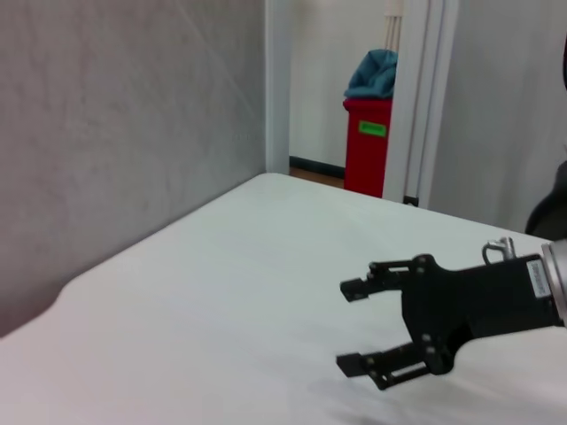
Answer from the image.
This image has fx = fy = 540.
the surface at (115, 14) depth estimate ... 55.4 cm
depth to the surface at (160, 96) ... 64.2 cm
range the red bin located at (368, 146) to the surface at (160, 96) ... 155.7 cm
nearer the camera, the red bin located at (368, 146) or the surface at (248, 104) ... the surface at (248, 104)
